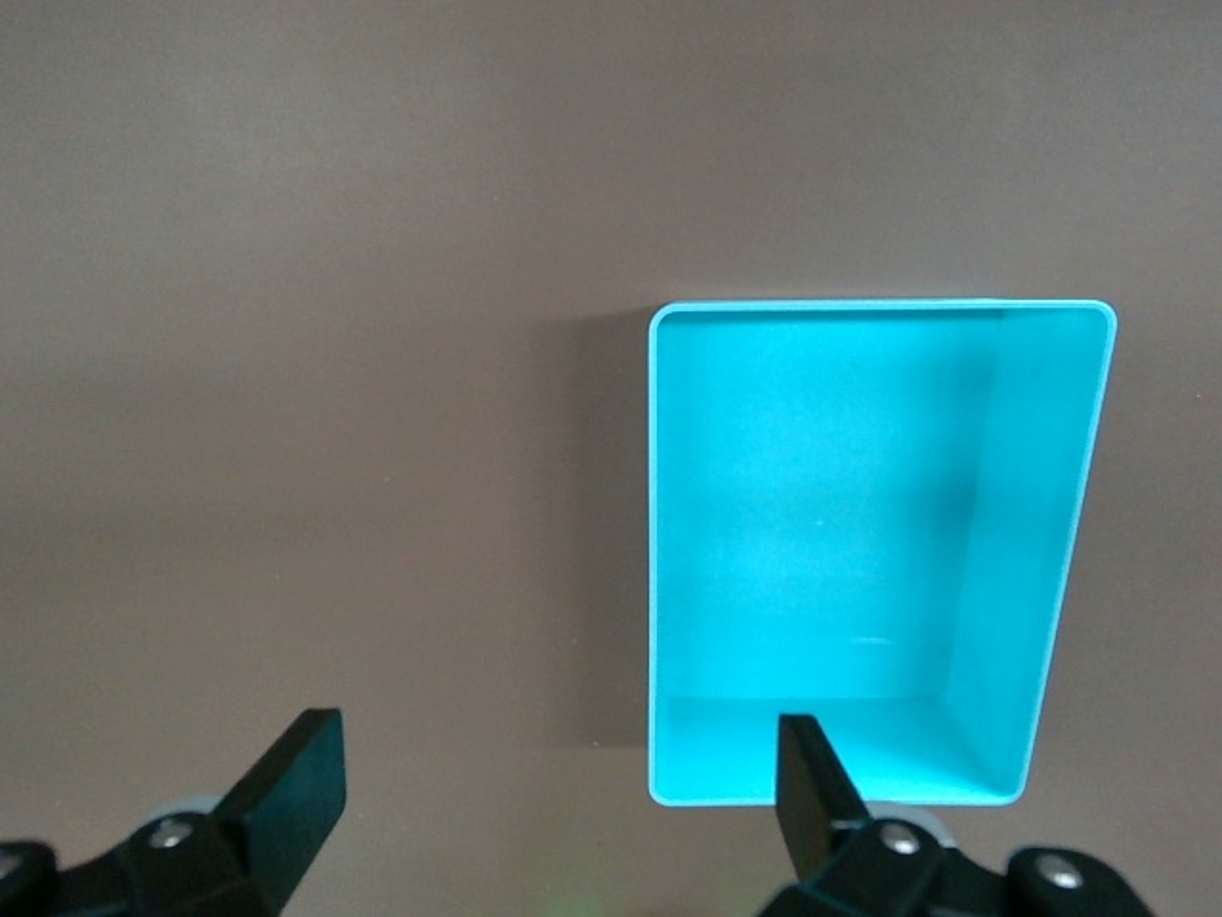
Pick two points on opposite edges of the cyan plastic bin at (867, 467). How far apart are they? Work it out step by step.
Real size ≈ 26.0 cm
Opposite edges: (652, 553), (1070, 553)
Size in the image = 1070 - 652 = 418 px
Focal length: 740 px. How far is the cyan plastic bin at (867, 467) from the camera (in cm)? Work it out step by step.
Distance from the camera = focal length × real size / size in the image = 740 × 26.0 / 418 = 46.0 cm
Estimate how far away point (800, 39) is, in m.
0.435
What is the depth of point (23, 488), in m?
0.525
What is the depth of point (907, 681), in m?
0.557
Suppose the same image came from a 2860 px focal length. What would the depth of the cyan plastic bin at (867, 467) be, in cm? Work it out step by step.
Distance from the camera = focal length × real size / size in the image = 2860 × 26.0 / 418 = 177.9 cm
